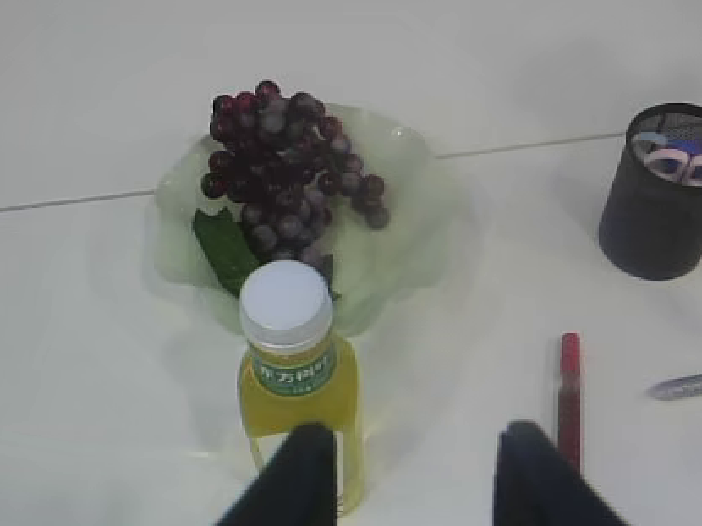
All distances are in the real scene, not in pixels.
Query: How far is pixel <398, 504> from pixel <356, 46>? Roughly is fine. Tell me briefly.
Result: The distance of pixel <398, 504> from pixel <356, 46> is about 0.45 m.
Query: Checking: how far is pixel <444, 364> from my camera right now? Roughly is fine. Tell me briefly.
Result: The camera sees pixel <444, 364> at a depth of 0.58 m.
Query: What's the distance from my viewpoint to pixel <669, 501>? Roughly is fine. Tell me briefly.
Result: The distance from the camera to pixel <669, 501> is 0.51 m.
Query: For pixel <46, 158> and pixel <398, 504>, whose distance to the camera is larger? Use a full sentence.
Result: Seen from the camera, of pixel <46, 158> and pixel <398, 504> the further one is pixel <46, 158>.
Query: Say the depth of pixel <235, 378>. Roughly is fine. Tell me briefly.
Result: The camera sees pixel <235, 378> at a depth of 0.58 m.
Query: Camera-wise, pixel <356, 46> or pixel <217, 215>, which is closer? Use a full sentence.
Result: Between pixel <356, 46> and pixel <217, 215>, the one closer to the camera is pixel <217, 215>.
